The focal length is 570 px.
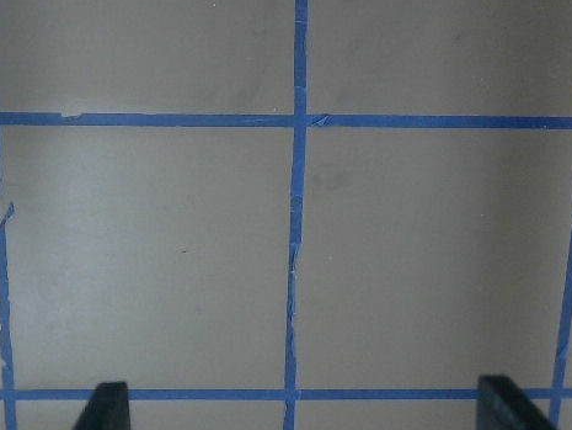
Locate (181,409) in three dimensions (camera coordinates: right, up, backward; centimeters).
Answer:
(-9.3, -17.2, -51.2)

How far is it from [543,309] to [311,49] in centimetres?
30.0

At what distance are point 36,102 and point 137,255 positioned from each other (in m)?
0.147

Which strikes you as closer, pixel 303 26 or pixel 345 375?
pixel 303 26

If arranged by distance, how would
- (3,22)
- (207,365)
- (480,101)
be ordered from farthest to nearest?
(207,365)
(480,101)
(3,22)

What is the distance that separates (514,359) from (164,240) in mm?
324

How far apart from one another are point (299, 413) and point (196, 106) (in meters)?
0.284

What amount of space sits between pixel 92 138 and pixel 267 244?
167mm

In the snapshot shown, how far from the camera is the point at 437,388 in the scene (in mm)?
524

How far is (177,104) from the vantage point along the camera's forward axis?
44.9 cm

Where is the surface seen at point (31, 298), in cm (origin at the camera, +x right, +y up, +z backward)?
(-21.5, -7.1, -47.8)

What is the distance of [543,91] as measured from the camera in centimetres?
46.8

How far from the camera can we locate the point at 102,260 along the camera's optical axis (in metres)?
0.475

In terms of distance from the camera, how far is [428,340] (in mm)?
512

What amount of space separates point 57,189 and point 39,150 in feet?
0.110

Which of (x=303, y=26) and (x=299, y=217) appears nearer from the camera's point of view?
(x=303, y=26)

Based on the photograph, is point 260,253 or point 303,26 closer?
point 303,26

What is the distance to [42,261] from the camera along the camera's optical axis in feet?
1.547

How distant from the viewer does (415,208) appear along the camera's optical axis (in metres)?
0.483

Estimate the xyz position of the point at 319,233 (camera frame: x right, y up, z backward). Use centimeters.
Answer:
(2.8, -1.5, -48.3)

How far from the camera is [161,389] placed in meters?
0.507

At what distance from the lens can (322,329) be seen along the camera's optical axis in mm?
503

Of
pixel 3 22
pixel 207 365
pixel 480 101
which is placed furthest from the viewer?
pixel 207 365
